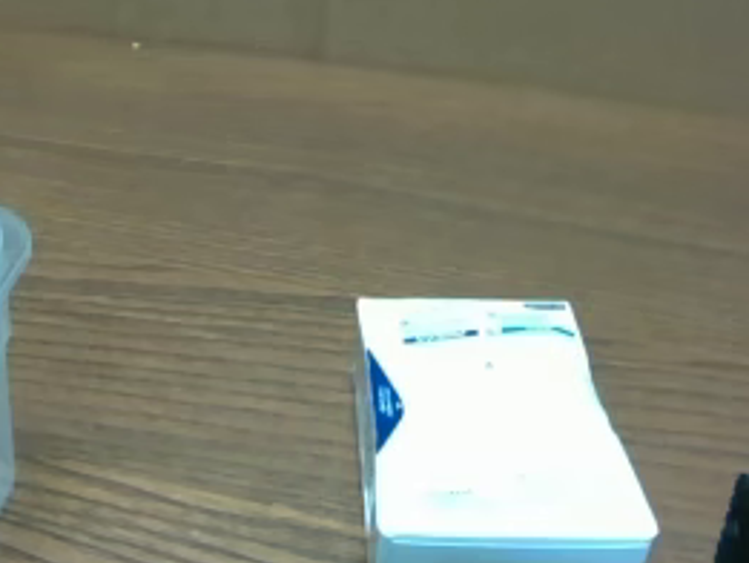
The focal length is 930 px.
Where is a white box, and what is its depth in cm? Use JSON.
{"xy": [500, 452], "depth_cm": 28.6}
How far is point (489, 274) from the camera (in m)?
0.43
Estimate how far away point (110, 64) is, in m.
0.62
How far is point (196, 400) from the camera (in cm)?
35.3
